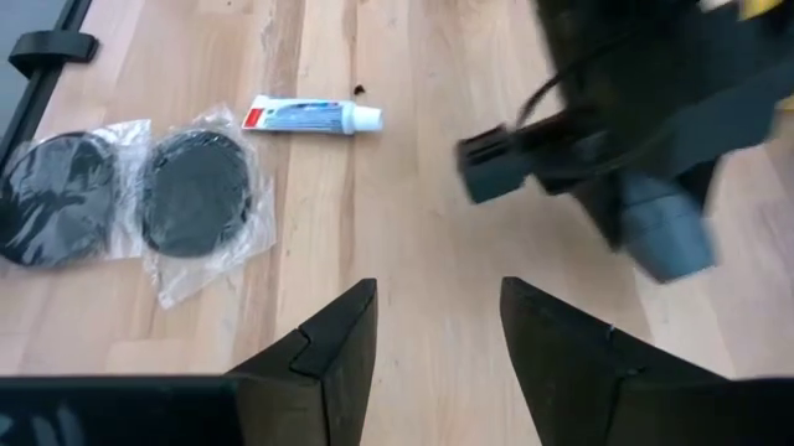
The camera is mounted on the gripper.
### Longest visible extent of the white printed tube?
4 inches

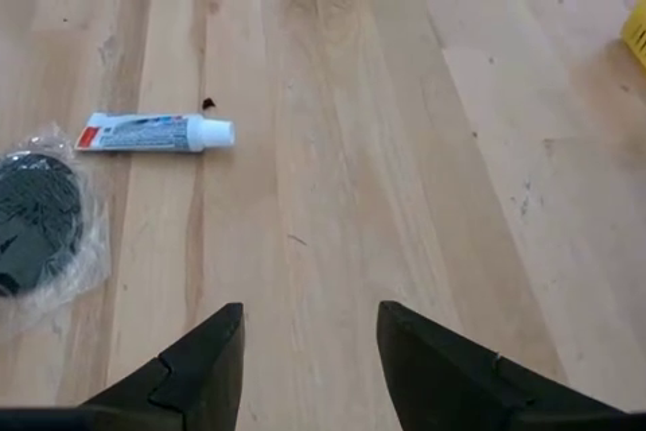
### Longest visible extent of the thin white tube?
4 inches

